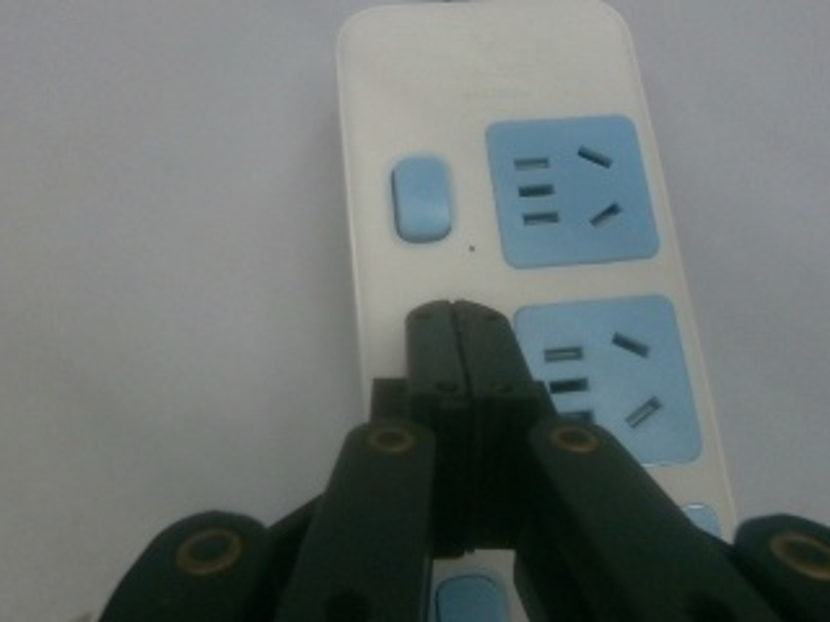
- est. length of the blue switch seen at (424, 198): 0.019 metres
